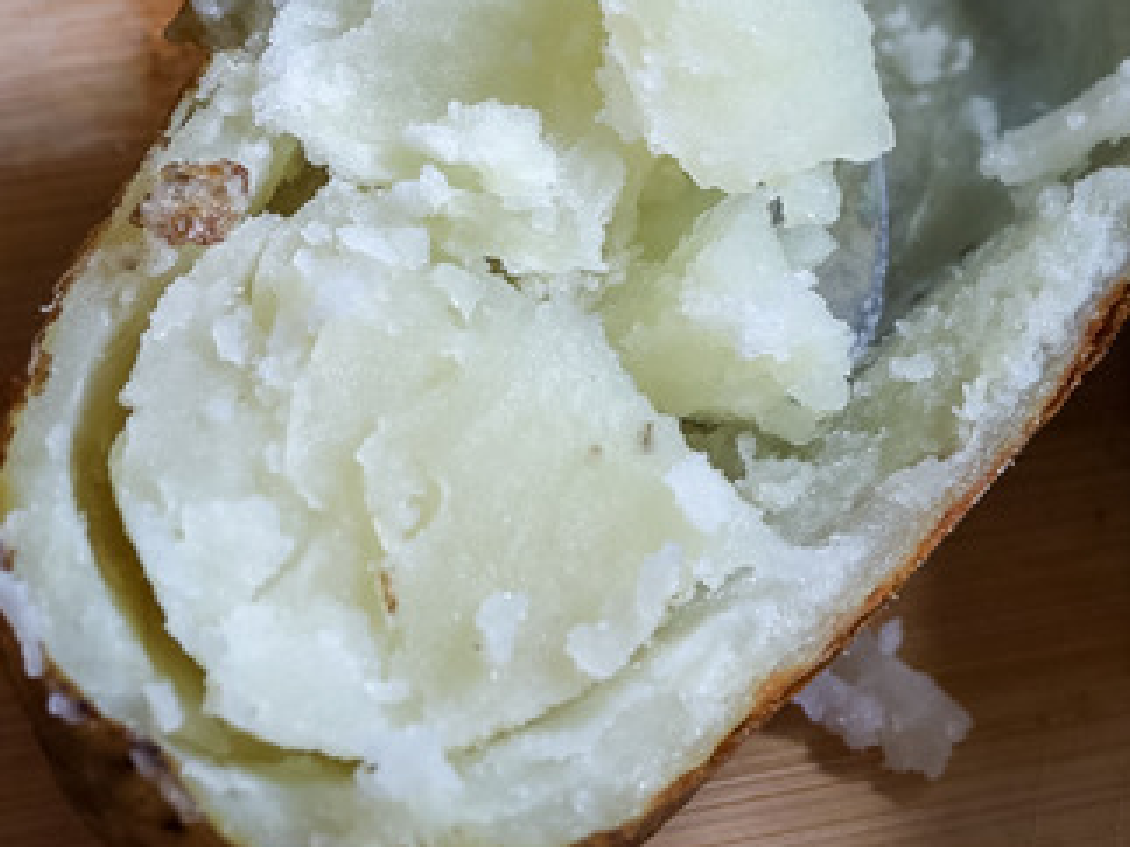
**I want to know how far the potato half at pixel [592, 267] is from the camera. In cm, please.**
About 23.0 cm

**I want to know how far the potato crumb at pixel [886, 705] is from the camera. In cm, please.**
About 25.9 cm

**I want to know how far point [1047, 498] is from the camera. In cm, please.**
About 27.0 cm

**I want to know how far point [484, 337] is from the camera. In cm, please.**
About 22.4 cm

**I want to know how far point [530, 568] is from the camera. In cm, please.**
About 22.1 cm

**I want to know how far point [449, 344] is from the camera. In cm, please.**
About 22.3 cm

**What's the spatial distance between the potato half at pixel [592, 267] and the potato crumb at pixel [886, 705] in cm?**
About 5.4 cm

